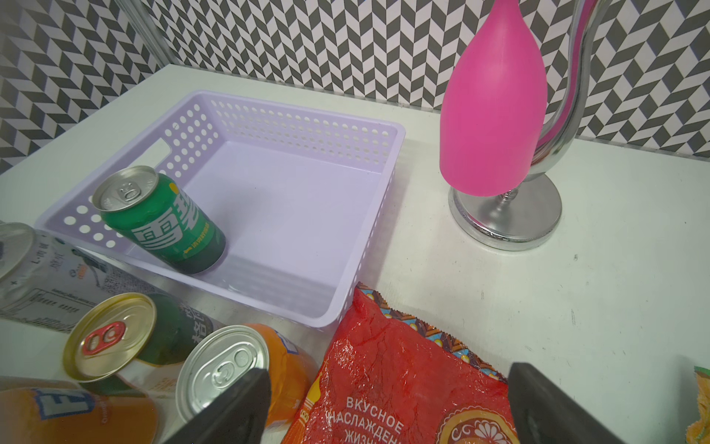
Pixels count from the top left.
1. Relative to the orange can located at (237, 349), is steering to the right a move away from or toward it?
away from
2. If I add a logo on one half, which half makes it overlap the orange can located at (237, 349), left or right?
left
